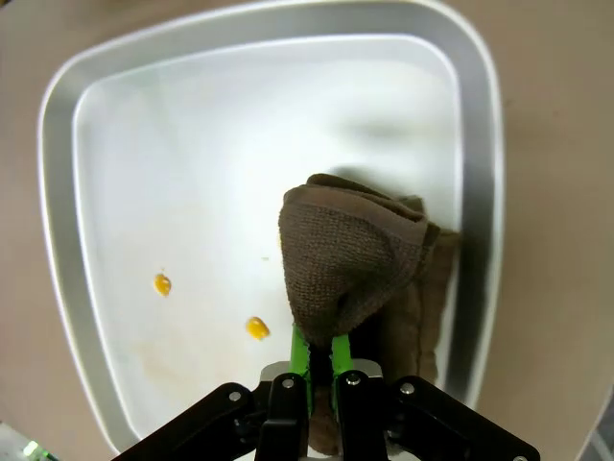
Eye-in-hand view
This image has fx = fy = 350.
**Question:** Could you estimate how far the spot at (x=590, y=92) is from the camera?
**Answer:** approximately 5.9 inches

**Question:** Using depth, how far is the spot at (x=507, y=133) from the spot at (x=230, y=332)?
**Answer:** approximately 8.3 inches

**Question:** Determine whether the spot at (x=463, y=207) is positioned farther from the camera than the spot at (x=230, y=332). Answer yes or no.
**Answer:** no

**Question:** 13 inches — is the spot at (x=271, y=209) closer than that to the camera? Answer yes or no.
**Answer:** yes

